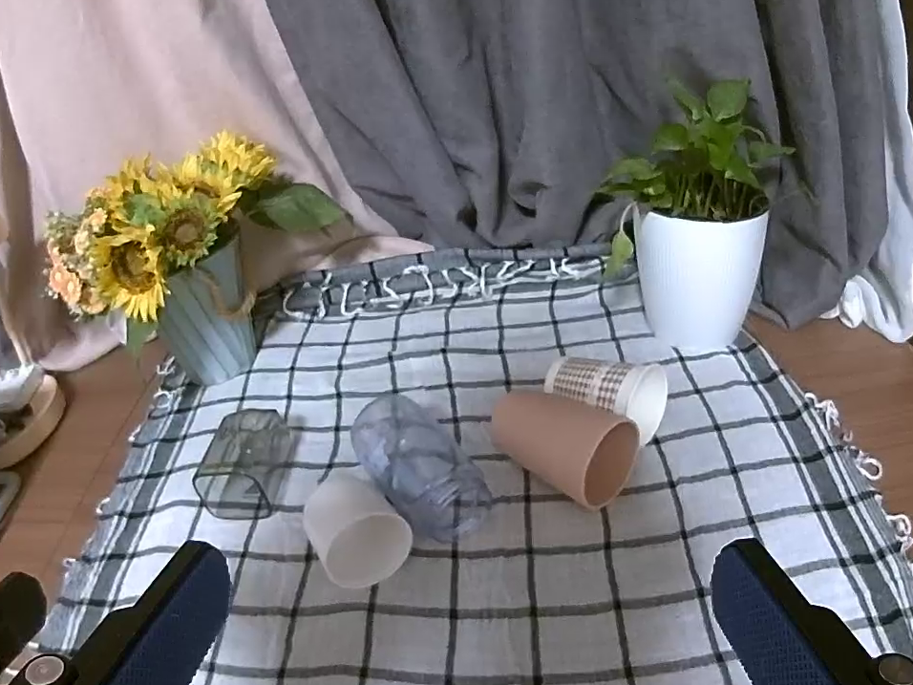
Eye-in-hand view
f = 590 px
Suppose a gust pushed the white cup at pixel x=357, y=518 rightward in the camera's view. Would that bring it nearer to the tan cup at pixel x=567, y=448 side to side?
Yes
If a card slides sideways across the lens and the patterned paper cup at pixel x=607, y=384 is still visible after the white cup at pixel x=357, y=518 is hidden, which side did the card come from, left or right?
Left
